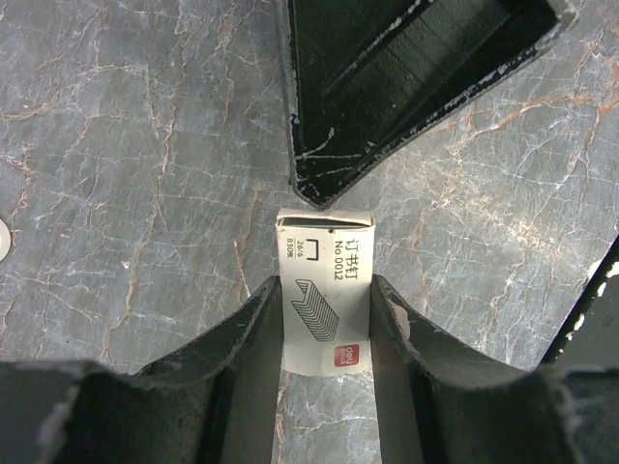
(1) Please compare the spot at pixel (351,150) and the spot at pixel (529,114) and say which is nearer to the camera.
Solution: the spot at pixel (351,150)
(2) How far away does the small white staple box at (325,253) sit from the point where this was shot (centimetres)?
Solution: 13 cm
(3) How much distance separates the camera from the spot at pixel (369,341) (centimetres)?
Solution: 14 cm
(4) Depth check: is the spot at pixel (428,145) in front of the spot at pixel (333,318) from the camera's point of view? (Y/N)
Solution: N
